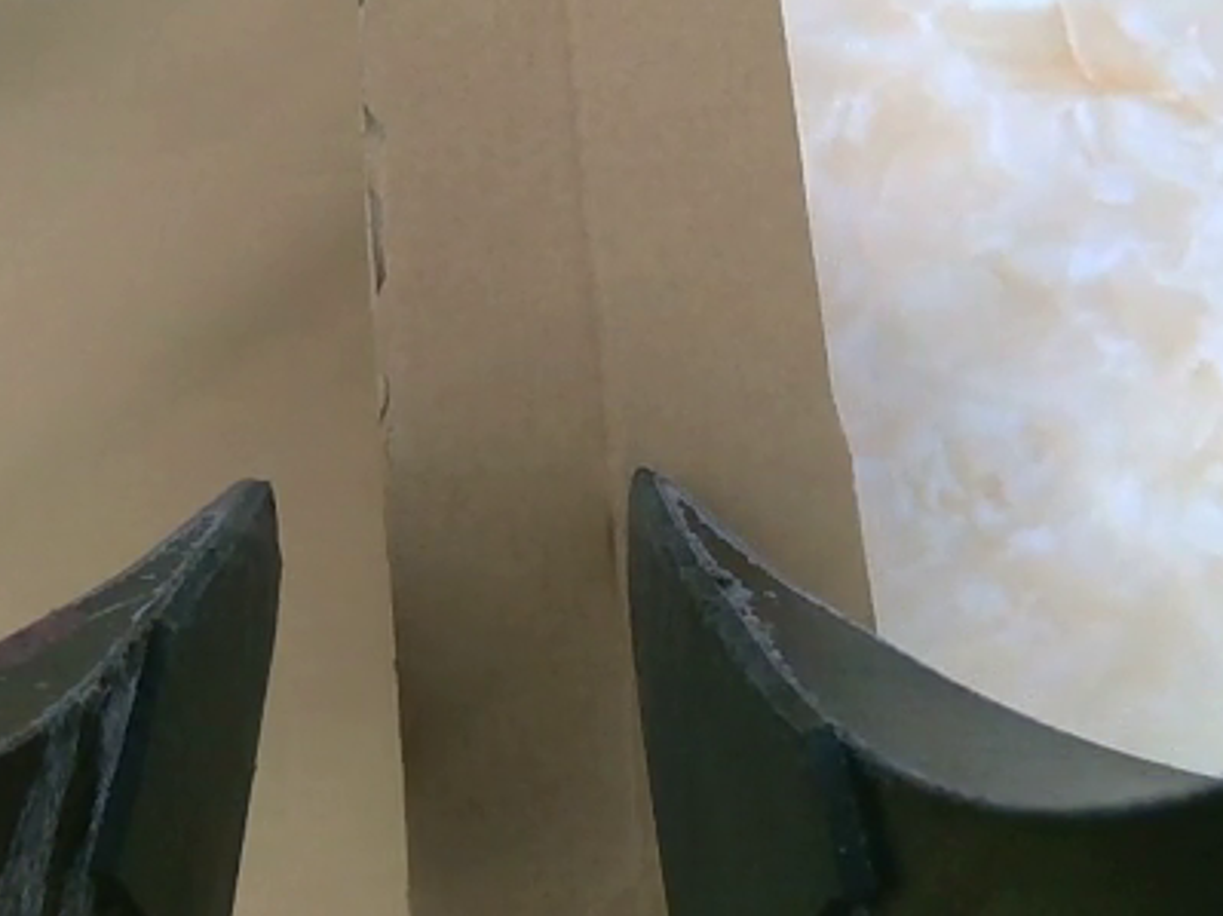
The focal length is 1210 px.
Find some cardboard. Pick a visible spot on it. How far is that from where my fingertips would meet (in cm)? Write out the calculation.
Where the fingertips would meet: pixel (453, 507), depth ≈ 14.9 cm
Cardboard: pixel (596, 301), depth ≈ 16.0 cm
Forward = object depth − fingertip depth = 16.0 − 14.9 = 1.1 cm
Right of the fingertips ≈ 1.9 cm
Down from the fingertips ≈ -2.6 cm
Distance = √(forward² + right² + down²) = √(1.1² + 1.9² + (-2.6)²) = 3.4 cm
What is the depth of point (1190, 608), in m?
0.323
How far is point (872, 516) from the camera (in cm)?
32.8
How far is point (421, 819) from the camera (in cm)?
15.2
